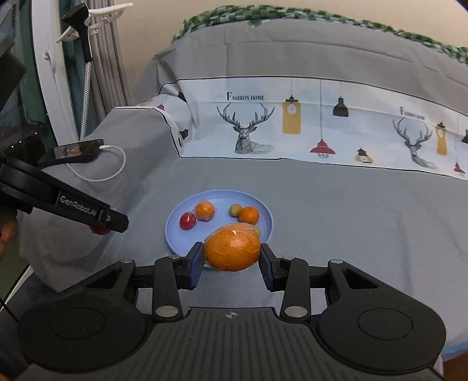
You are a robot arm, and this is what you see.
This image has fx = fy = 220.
Of the red fruit at x=187, y=221 and the phone, how many sit further left in the photo than the phone: one or none?
1: none
2: one
1

If the orange fruit at x=233, y=248 gets picked up only if it is not farther from the camera than the phone, does the orange fruit at x=233, y=248 get picked up?
1: yes
2: no
1

If a tool must reach the red fruit at x=187, y=221 from the side not facing the phone, is that left or right, from the camera's view?
1: right
2: left
1

